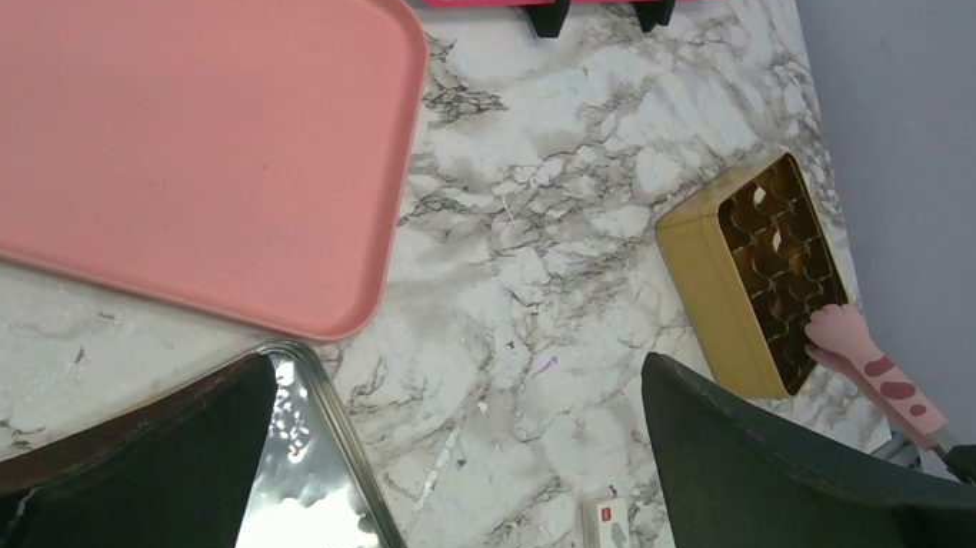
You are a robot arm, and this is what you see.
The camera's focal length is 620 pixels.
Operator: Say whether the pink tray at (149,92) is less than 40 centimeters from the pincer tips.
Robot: yes
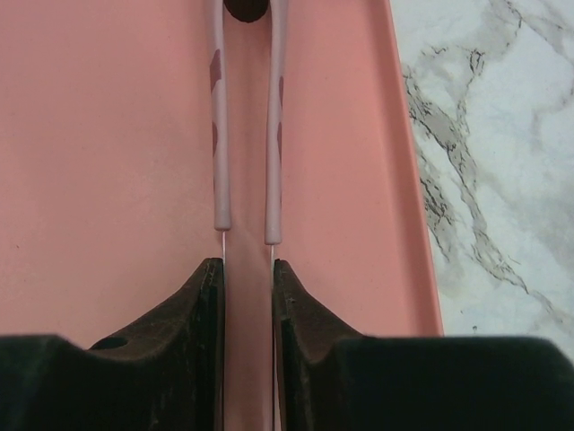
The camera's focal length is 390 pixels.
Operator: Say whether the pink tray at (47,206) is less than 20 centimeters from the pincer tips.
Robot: yes
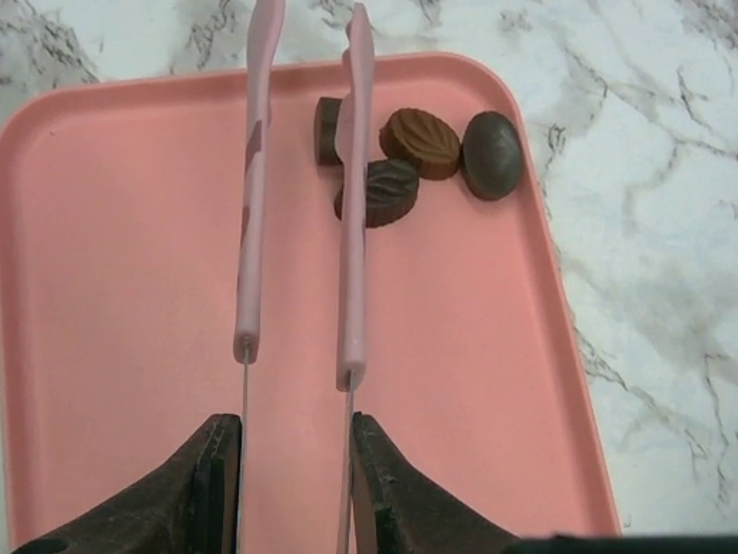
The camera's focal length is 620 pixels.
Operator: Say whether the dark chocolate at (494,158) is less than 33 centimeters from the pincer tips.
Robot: yes
